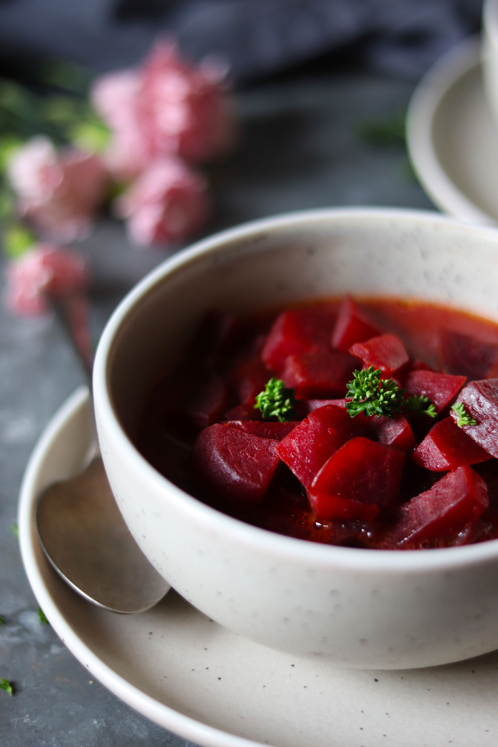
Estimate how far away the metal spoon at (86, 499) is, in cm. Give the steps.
Edges: (48, 295), (150, 608)
Actual size across the line of sight: about 8.9 cm
Size in pixels = sqrt((150 - 48)^2 + (608 - 295)^2) = 329 px
Focal length: about 1550 px
Depth = focal length * actual size / size in pixels = 1550 * 8.9 / 329 = 41.9 cm
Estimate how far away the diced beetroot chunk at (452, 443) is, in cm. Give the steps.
Edges: (442, 419), (485, 460)
Actual size across the line of sight: about 1.5 cm
Size in pixels = sqrt((485 - 442)^2 + (460 - 419)^2) = 59 px
Depth = focal length * actual size / size in pixels = 1550 * 1.5 / 59 = 39.4 cm
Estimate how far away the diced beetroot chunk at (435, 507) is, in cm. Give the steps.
Edges: (396, 538), (484, 481)
Actual size across the line of sight: about 2.6 cm
Size in pixels = sqrt((484 - 396)^2 + (538 - 481)^2) = 105 px
Depth = focal length * actual size / size in pixels = 1550 * 2.6 / 105 = 38.4 cm
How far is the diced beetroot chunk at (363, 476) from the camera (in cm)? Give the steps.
Edges: (319, 470), (399, 490)
Actual size across the line of sight: about 2.1 cm
Size in pixels = sqrt((399 - 319)^2 + (490 - 470)^2) = 82 px
Depth = focal length * actual size / size in pixels = 1550 * 2.1 / 82 = 39.7 cm
